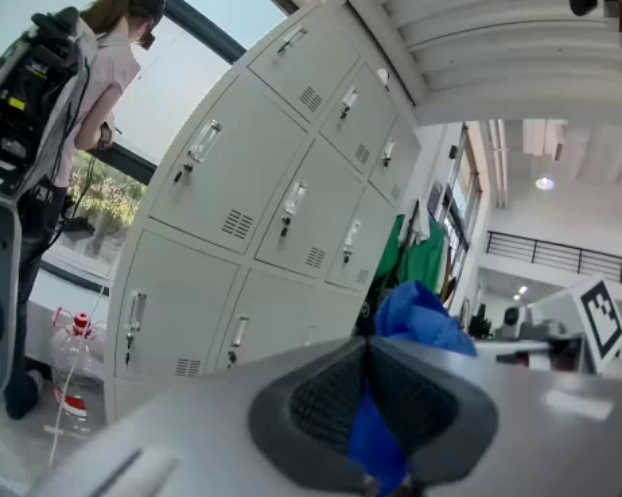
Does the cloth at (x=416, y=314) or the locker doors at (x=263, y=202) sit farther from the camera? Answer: the locker doors
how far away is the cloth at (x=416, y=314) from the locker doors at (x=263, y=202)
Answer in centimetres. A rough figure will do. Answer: 52cm
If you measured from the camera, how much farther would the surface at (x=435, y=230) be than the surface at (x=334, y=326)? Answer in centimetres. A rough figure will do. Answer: 61cm
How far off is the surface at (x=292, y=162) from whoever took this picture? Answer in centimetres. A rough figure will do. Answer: 58cm
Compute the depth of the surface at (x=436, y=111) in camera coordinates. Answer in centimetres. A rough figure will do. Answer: 138cm
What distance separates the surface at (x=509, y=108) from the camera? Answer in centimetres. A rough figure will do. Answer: 88cm
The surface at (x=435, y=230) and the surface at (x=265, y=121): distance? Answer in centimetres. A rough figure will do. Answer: 148cm
